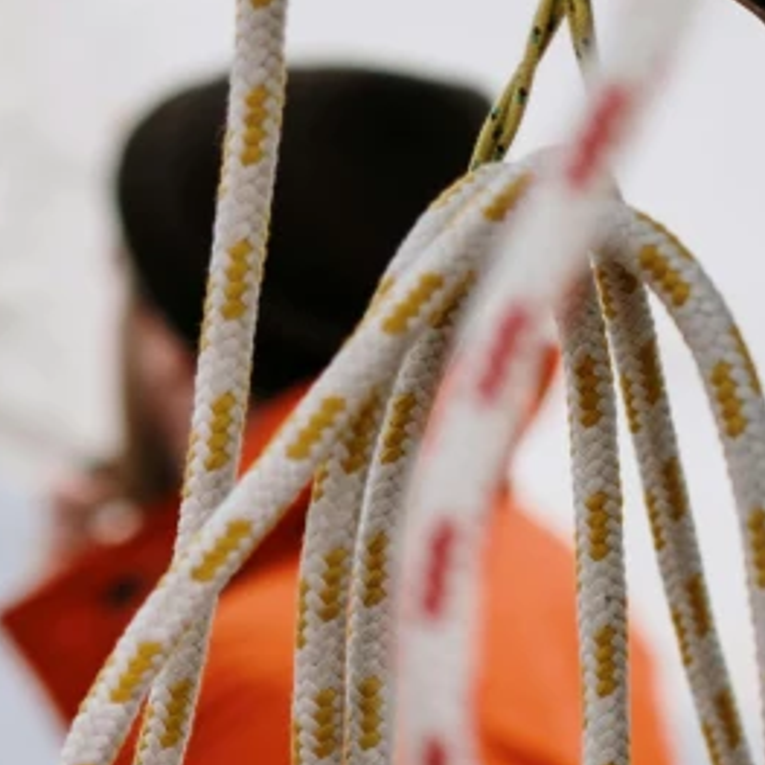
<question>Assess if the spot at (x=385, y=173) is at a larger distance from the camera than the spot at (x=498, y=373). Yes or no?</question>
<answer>yes</answer>
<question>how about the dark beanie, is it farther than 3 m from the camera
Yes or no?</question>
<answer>no</answer>
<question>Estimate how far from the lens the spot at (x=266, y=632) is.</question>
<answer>1.77 m</answer>
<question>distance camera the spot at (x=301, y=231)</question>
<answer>1.75 m</answer>
